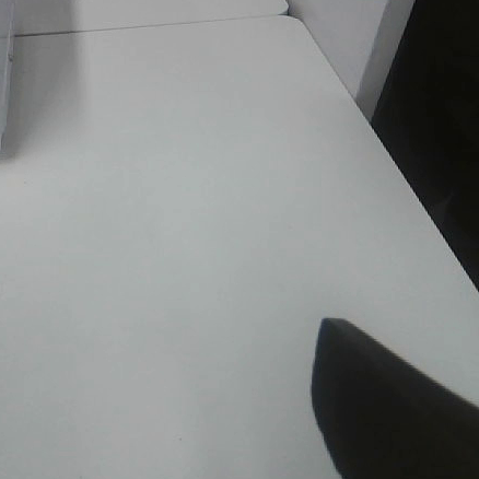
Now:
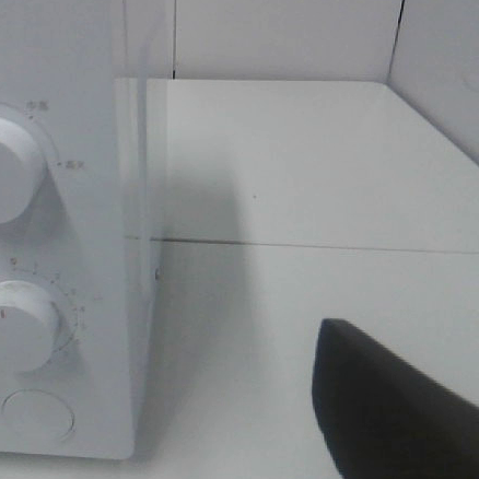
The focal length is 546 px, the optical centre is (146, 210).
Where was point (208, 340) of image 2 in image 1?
[48, 95]
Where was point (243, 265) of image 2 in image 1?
[73, 46]
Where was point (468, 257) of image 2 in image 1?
[222, 24]
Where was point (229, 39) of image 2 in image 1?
out of view
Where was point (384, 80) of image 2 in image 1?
out of view
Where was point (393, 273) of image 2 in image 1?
[171, 41]
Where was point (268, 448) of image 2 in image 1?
[79, 142]
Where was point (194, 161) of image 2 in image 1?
out of view
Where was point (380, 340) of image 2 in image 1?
[152, 82]
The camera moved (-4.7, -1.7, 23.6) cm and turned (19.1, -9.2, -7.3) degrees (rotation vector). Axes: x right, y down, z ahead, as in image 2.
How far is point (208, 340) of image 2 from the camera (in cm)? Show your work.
Match in image 1: (48, 95)
Lens distortion: small
Corrected for the turn = (48, 95) rotated by (-19.1, 9.2, 7.3) degrees = (141, 274)
Shift in x = 141 - 208 = -67 px
Pixels from centre = 141 - 146 = -5 px
Depth = (focal length * move right - pixels from centre * move ahead) / shift = (546 * (-4.7) - (-5) * 23.6) / (-67) = (-2566.2 - (-118)) / (-67) = -2448.2 / (-67) = 36.5 cm
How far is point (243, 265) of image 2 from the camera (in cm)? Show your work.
Match in image 1: (73, 46)
Lens distortion: small
Corrected for the turn = (73, 46) rotated by (-19.1, 9.2, 7.3) degrees = (172, 231)
Shift in x = 172 - 243 = -71 px
Pixels from centre = 172 - 146 = 26 px
Depth = (focal length * move right - pixels from centre * move ahead) / shift = (546 * (-4.7) - 26 * 23.6) / (-71) = (-2566.2 - 613.6) / (-71) = -3179.8 / (-71) = 44.8 cm
